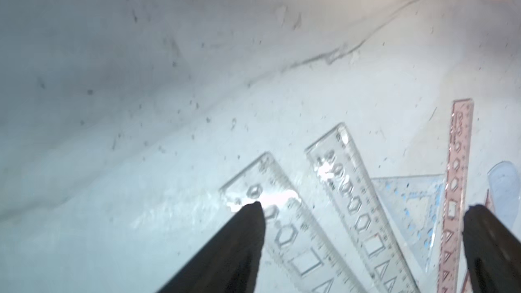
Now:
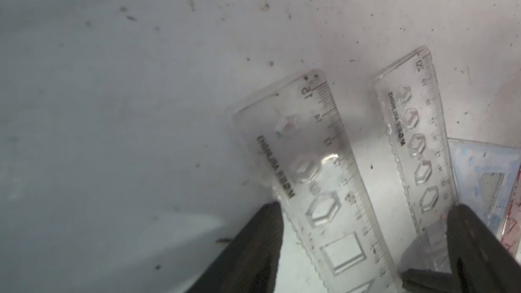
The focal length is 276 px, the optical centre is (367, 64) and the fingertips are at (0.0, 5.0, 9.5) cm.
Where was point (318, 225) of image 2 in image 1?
[284, 247]
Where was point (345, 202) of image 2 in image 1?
[300, 230]
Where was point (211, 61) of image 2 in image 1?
[205, 163]
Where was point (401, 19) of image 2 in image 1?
[322, 112]
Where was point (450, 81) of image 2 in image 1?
[366, 141]
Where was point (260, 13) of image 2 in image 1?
[230, 132]
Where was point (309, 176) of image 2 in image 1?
[274, 217]
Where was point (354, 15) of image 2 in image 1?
[288, 118]
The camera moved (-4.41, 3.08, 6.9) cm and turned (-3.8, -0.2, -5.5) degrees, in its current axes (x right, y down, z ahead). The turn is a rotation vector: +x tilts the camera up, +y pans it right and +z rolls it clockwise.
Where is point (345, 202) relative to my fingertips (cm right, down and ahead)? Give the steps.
In image 1: (300, 230)
Lens distortion: small
With the camera's turn undone = (300, 230) rotated by (3.8, 0.2, 5.5) degrees = (289, 199)
Disparity in x = 289 - 345 = -56 px
Pixels from centre = 289 - 367 = -78 px
Depth = (focal length · move right - pixels from centre · move ahead) / disparity = (276 · (-4.41) - (-78) · 6.9) / (-56) = (-1217.16 - (-538.2)) / (-56) = -678.96 / (-56) = 12.1 cm
Right of the camera ≈ -1.0 cm
Down from the camera ≈ 5.7 cm
From the fingertips = (right, down, depth) - fingertips = (-1.0, 5.7, 12.1) - (0.0, 5.0, 9.5) = (-1.0, 0.7, 2.6) cm
Between the fingers? no
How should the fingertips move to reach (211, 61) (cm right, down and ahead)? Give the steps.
In image 1: (205, 163)
Lens distortion: small, but non-square pixels can throw off triangulation
Estimated depth ≈ 7.6 cm
Right of the camera = (x - centre x) · depth / focal length = (211 - 367) · 7.6 / 276 = -4.3 cm
Down from the camera = (y - centre y) · depth / focal length = (61 - 64) · 7.6 / 276 = -0.1 cm
From the fingertips = (right, down, depth) - fingertips = (-4.3, -0.1, 7.6) - (0.0, 5.0, 9.5) = (-4.3, -5.1, -1.9) cm
Between the fingers? no
